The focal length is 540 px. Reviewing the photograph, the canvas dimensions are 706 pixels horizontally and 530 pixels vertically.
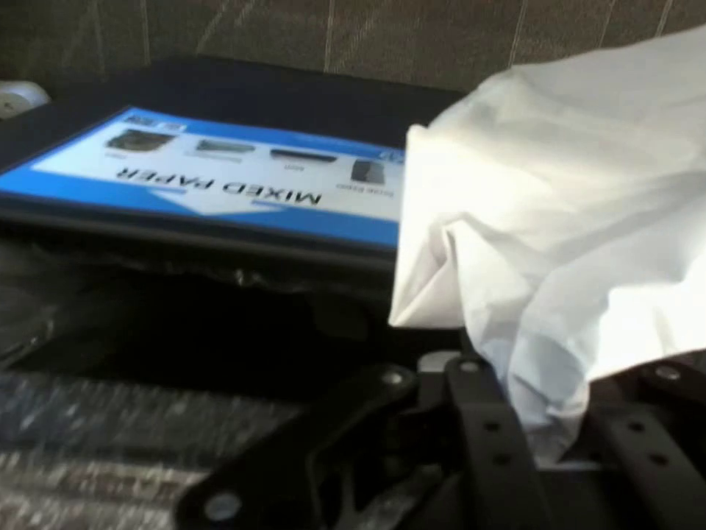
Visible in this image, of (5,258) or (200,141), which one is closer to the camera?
(5,258)

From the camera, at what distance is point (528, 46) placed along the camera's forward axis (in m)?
0.858

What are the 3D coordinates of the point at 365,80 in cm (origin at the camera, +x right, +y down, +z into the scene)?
(2.1, -28.8, 84.6)

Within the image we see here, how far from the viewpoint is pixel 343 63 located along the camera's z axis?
2.965 ft

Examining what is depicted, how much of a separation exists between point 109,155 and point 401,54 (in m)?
0.593

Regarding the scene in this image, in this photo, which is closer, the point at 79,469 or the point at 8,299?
the point at 79,469

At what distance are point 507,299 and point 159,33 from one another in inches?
37.17

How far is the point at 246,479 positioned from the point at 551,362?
68 mm

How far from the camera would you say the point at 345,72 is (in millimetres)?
911

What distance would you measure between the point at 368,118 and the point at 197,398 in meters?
0.492

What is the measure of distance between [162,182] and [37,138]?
0.412 ft

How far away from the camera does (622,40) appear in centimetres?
83.4

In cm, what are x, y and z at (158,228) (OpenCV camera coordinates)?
(-11.8, -2.2, 33.9)

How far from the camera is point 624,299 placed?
0.392ft

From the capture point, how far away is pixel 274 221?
362 millimetres

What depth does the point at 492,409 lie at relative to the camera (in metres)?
0.100

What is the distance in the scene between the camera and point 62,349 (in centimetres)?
46.0

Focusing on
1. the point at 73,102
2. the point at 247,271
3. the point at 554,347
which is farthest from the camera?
the point at 73,102

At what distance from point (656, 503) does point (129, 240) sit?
0.322 m

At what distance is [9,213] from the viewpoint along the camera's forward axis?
0.337 meters

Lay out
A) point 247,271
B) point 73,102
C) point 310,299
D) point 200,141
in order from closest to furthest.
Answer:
point 247,271 < point 310,299 < point 200,141 < point 73,102

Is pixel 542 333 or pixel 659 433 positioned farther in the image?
pixel 542 333

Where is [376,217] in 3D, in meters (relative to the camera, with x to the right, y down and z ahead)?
(0.017, -0.034, 0.387)
